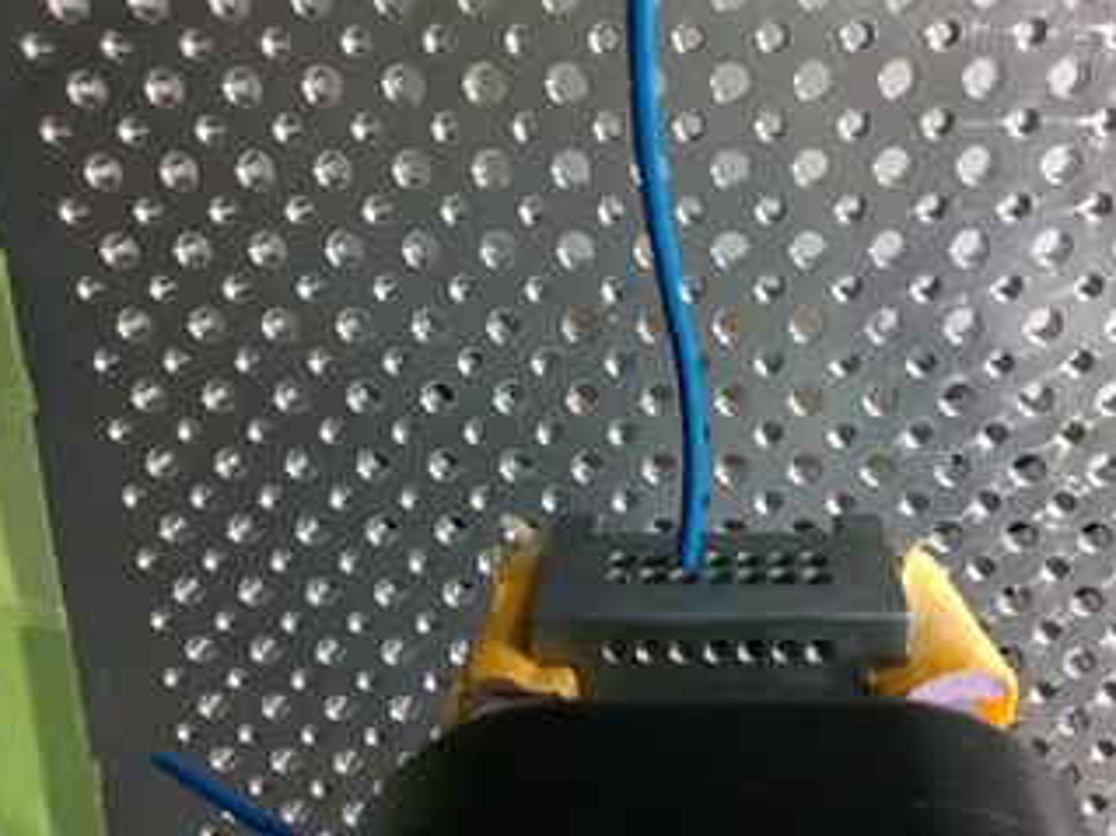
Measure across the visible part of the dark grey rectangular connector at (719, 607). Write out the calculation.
Actual span ≈ 4.1 cm
Endpoints: (533, 610), (903, 606)
Span in the image = √((903 - 533)² + (610 - 606)²) = 370 px
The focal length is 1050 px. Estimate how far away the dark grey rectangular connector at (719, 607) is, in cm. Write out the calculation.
Distance from the camera = focal length · actual span / span in the image = 1050 · 4.1 / 370 = 11.6 cm
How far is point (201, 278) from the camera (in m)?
0.28
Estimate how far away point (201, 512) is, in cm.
30.3
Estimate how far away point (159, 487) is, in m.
0.30
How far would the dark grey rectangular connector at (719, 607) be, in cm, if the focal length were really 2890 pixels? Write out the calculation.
Distance from the camera = focal length · actual span / span in the image = 2890 · 4.1 / 370 = 32.0 cm
